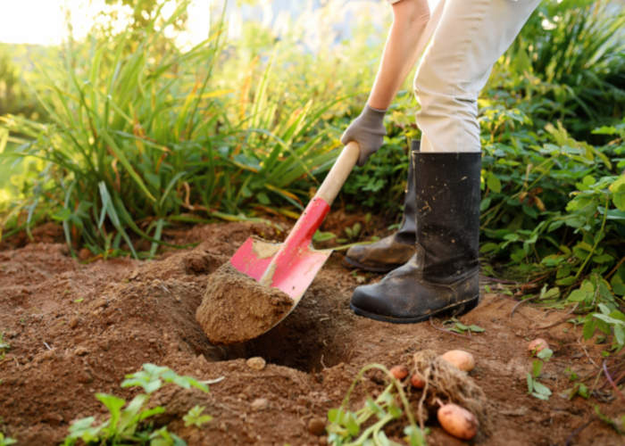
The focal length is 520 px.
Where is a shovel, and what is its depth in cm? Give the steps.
Pixel: (298, 243)
Endpoints: (264, 284), (359, 147)
Apparent span = sqrt((359 - 264)^2 + (284 - 147)^2) = 167 px
Actual span ≈ 38.3 cm
Distance = focal length * actual span / apparent span = 520 * 38.3 / 167 = 119.3 cm
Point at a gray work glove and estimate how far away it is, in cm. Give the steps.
Pixel: (366, 132)
Endpoints: (356, 163), (374, 109)
Apparent span = sqrt((374 - 356)^2 + (163 - 109)^2) = 57 px
Actual span ≈ 13.8 cm
Distance = focal length * actual span / apparent span = 520 * 13.8 / 57 = 125.9 cm
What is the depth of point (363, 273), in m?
1.482
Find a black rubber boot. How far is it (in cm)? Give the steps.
Pixel: (435, 247)
Endpoints: (406, 322), (467, 154)
Apparent span = sqrt((467 - 406)^2 + (322 - 154)^2) = 179 px
Actual span ≈ 39.3 cm
Distance = focal length * actual span / apparent span = 520 * 39.3 / 179 = 114.2 cm
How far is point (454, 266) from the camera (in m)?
1.152
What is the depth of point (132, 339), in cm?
96.5
